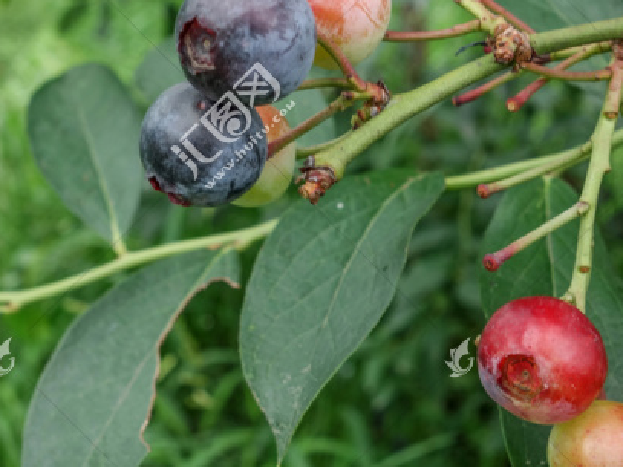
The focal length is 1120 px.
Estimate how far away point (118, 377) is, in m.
0.156
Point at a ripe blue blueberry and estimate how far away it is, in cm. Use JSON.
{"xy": [245, 34], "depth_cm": 11.0}
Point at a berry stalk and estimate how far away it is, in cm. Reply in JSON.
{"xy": [597, 175], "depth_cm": 11.9}
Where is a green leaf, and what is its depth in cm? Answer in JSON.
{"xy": [600, 311], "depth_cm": 14.1}
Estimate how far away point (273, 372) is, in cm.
12.8
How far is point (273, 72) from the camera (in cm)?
11.2
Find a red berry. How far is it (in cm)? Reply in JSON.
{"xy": [611, 461], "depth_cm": 12.1}
